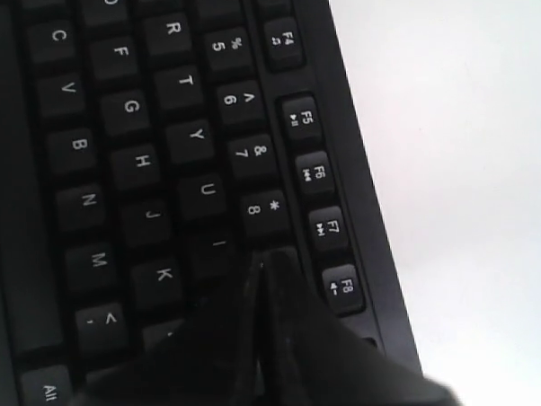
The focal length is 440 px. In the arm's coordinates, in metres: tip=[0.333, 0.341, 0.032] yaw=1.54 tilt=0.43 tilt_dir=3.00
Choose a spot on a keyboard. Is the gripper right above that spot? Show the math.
Keyboard: pixel (164, 132)
Spot straight below the gripper: (256, 294)
Gap right in the image ≈ -0.031 m
Gap up in the image ≈ 0.051 m
Image right, in the arm's axes = (cos(yaw), sin(yaw)) = (cos(1.54), sin(1.54)) = (0.031, 1.000)
Image up, in the arm's axes = (-sin(yaw), cos(yaw)) = (-1.000, 0.031)
Move = gap right × image right + gap up × image up = -0.031 × (0.031, 1.000) + 0.051 × (-1.000, 0.031) = (-0.052, -0.029) m
New position = tip + move = (0.333, 0.341) + (-0.052, -0.029) = (0.281, 0.312) m
Distance to move = √((-0.052)² + (-0.029)²) = 0.060 m
Lined up (within 0.02 m)? 0.060 ≥ 0.02, so no
